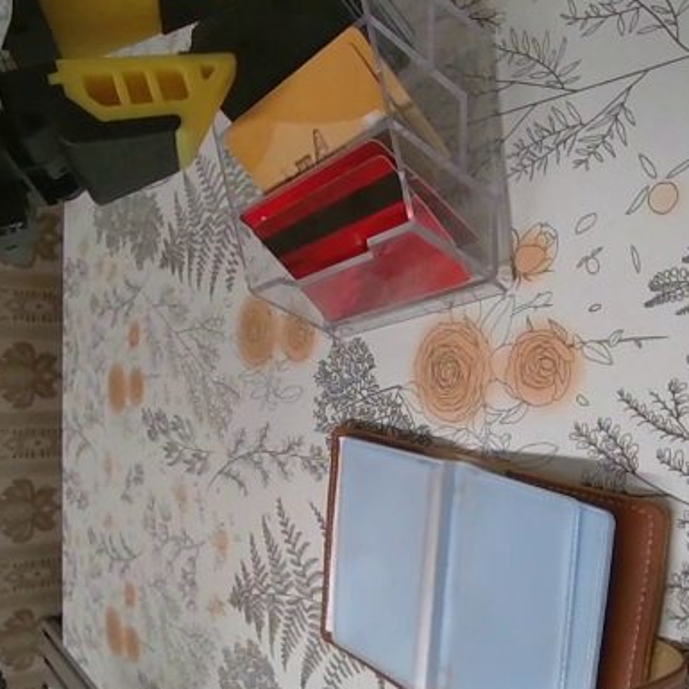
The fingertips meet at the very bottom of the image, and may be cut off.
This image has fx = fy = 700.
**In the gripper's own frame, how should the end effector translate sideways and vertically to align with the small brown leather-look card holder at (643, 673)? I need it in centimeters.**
right: 8.8cm and down: 8.5cm

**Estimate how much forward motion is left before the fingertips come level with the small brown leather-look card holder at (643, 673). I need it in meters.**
approximately 0.084m

